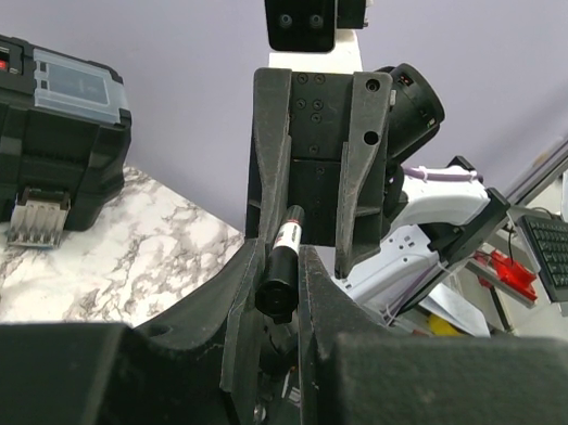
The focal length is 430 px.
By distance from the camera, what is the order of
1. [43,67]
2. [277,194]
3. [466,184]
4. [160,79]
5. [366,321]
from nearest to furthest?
[366,321]
[277,194]
[466,184]
[43,67]
[160,79]

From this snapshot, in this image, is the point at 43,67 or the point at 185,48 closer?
the point at 43,67

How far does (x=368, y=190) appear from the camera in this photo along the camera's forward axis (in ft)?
0.771

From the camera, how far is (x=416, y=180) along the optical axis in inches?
17.34

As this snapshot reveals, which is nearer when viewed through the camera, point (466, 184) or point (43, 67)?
point (466, 184)

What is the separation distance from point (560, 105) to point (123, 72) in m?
0.775

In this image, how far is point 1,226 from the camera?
2.028ft

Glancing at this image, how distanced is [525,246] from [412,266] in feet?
0.818

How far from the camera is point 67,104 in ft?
1.809

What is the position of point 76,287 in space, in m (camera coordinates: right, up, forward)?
(-0.295, -0.107, 0.611)

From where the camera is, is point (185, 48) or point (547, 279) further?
point (185, 48)

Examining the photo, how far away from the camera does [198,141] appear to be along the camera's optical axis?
84.4 cm

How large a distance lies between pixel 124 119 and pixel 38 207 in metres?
0.166

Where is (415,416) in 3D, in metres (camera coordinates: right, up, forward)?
(0.010, -0.015, 0.031)

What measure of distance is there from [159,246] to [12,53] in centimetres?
35.9

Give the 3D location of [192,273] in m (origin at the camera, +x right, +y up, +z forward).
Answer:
(-0.158, -0.106, 0.747)

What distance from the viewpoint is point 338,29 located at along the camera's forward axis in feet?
0.868

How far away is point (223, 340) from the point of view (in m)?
0.069

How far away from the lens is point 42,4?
763 millimetres

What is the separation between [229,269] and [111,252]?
0.633m

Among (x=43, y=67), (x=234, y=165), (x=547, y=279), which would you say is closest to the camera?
(x=43, y=67)

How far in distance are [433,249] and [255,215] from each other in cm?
39.6

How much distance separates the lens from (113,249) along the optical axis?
69.3 cm
